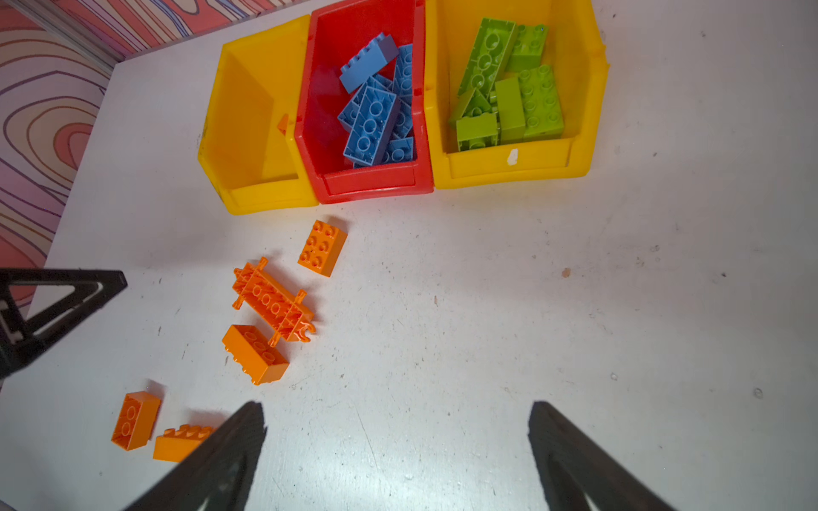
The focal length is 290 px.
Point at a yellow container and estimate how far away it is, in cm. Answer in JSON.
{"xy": [575, 48], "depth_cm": 20.8}
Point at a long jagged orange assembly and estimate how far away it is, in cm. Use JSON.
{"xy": [282, 309], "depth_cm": 29.2}
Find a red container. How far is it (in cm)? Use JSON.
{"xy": [345, 25], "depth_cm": 29.8}
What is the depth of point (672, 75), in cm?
24.4
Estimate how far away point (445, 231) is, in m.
0.277
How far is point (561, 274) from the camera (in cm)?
23.6
